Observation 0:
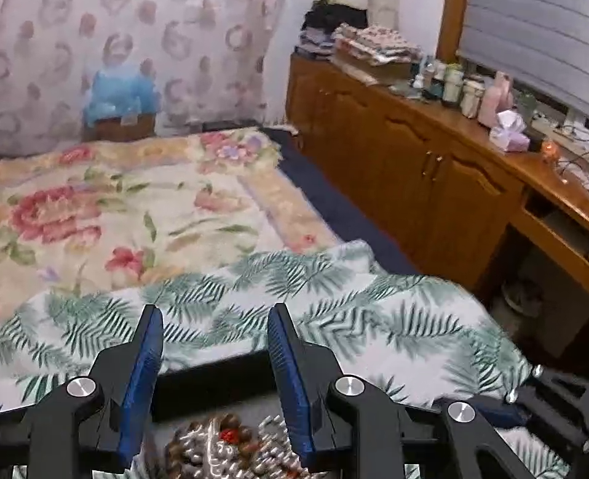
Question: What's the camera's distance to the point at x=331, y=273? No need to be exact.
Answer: 0.6 metres.

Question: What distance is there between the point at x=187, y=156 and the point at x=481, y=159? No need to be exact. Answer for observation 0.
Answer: 1.0 metres.

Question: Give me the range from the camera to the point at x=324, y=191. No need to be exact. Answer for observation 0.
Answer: 1.2 metres.

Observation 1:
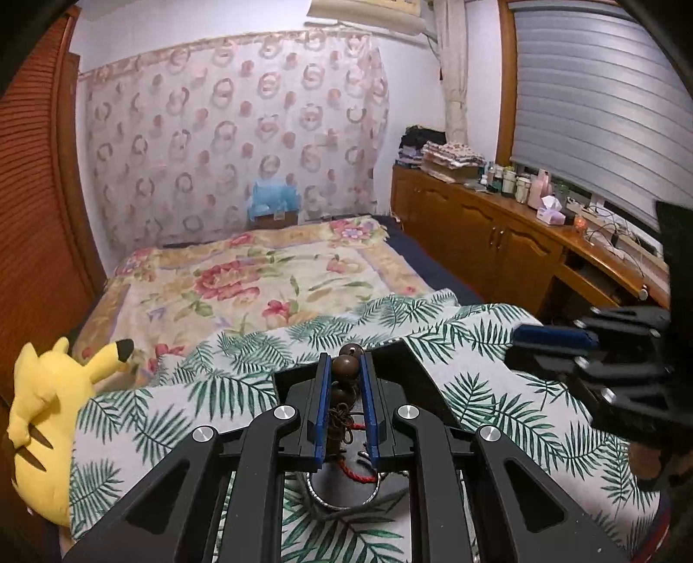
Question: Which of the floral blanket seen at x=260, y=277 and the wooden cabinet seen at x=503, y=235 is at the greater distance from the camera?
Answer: The wooden cabinet.

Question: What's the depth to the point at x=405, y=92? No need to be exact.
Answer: 1.6 metres.

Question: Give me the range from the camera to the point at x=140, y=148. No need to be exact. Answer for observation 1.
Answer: 1.2 metres.

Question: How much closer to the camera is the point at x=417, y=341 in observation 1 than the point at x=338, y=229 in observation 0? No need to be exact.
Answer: 0.7 metres.

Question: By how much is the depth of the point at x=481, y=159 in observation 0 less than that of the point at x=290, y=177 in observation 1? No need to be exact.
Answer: 0.6 metres.

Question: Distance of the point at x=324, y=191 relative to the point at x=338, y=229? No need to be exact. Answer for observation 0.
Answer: 0.2 metres.

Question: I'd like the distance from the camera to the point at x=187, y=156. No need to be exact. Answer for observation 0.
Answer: 1.2 metres.

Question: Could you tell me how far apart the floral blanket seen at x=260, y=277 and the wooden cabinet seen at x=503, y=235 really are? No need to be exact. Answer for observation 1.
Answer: 1.2 metres.

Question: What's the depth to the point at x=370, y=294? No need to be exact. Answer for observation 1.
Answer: 0.9 metres.

